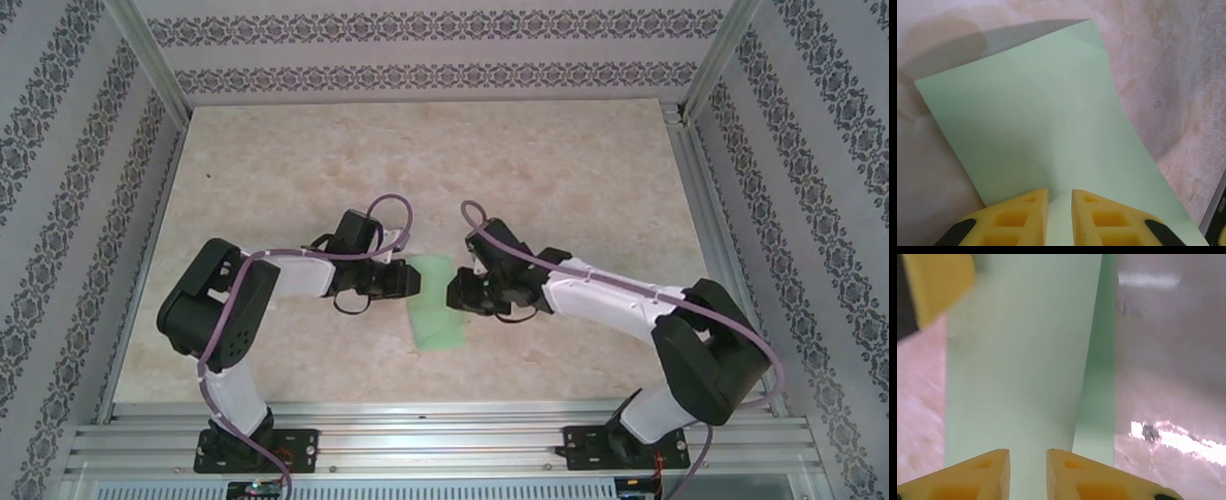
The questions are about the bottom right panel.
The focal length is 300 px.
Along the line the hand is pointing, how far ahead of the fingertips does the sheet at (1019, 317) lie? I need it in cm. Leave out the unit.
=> 7.2
